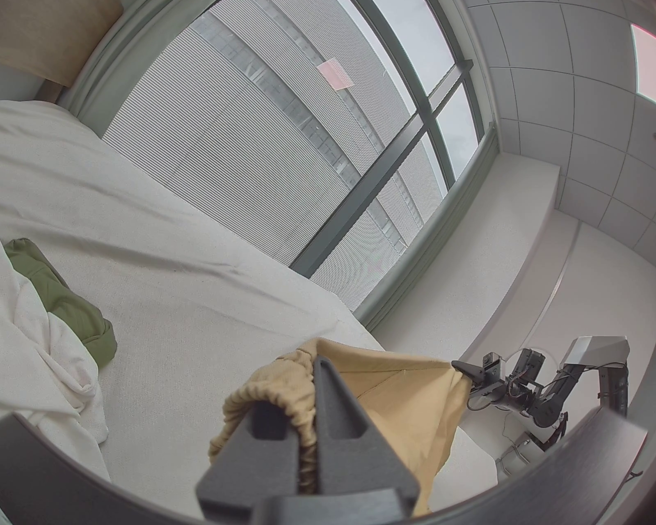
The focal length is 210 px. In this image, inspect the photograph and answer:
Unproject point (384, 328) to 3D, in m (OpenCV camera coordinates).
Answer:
(0.551, 0.644, 2.018)

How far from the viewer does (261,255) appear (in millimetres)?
986

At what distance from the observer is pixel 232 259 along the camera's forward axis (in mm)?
646

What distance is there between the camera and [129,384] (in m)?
0.14

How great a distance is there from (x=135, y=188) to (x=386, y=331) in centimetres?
210.8

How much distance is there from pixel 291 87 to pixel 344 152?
1.666ft

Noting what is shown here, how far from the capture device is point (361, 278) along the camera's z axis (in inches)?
68.48

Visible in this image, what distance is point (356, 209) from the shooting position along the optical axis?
53.62 inches

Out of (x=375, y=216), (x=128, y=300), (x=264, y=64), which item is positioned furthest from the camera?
(x=375, y=216)

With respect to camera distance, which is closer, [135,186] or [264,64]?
[135,186]

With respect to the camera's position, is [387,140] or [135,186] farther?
[387,140]

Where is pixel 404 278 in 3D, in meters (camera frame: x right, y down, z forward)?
(0.695, 0.151, 1.892)

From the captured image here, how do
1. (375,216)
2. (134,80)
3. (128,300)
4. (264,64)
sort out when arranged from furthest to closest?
(375,216)
(264,64)
(134,80)
(128,300)

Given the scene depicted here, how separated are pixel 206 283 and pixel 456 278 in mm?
2055

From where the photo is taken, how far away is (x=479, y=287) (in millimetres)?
1710

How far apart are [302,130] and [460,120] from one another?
173.3 centimetres

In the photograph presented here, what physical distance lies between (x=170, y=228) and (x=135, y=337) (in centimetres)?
38.4

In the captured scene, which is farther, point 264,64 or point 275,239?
point 275,239

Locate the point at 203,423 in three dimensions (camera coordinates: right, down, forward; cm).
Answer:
(-12.7, 17.8, 17.3)

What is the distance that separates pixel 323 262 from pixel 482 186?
1.97 metres

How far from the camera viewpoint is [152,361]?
0.18 m

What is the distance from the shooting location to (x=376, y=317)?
6.417ft

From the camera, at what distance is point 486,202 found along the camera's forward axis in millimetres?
1900
